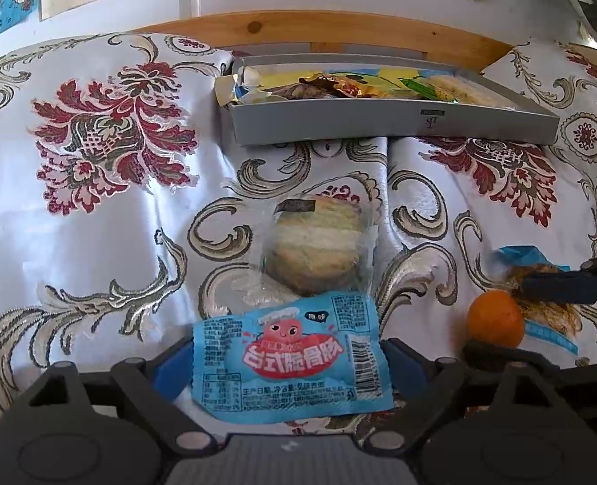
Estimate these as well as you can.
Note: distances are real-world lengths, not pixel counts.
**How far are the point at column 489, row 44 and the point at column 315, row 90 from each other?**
0.411 m.

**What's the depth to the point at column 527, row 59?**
0.357 m.

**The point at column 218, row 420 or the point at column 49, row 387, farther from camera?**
The point at column 218, row 420.

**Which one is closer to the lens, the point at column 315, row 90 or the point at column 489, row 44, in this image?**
The point at column 315, row 90.

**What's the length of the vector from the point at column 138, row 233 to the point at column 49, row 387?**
0.124 m.

